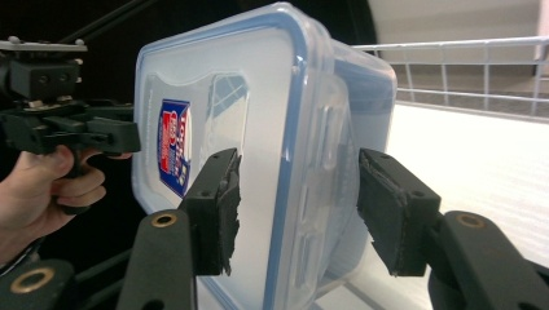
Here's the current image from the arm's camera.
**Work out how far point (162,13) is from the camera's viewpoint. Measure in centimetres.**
107.0cm.

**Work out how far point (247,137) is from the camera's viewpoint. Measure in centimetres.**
12.0cm.

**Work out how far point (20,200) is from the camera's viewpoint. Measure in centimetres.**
25.6cm.

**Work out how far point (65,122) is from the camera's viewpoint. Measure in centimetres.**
21.9cm.

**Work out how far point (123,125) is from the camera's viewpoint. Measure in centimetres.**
21.3cm.

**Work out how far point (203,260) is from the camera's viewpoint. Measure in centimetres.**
7.5cm.

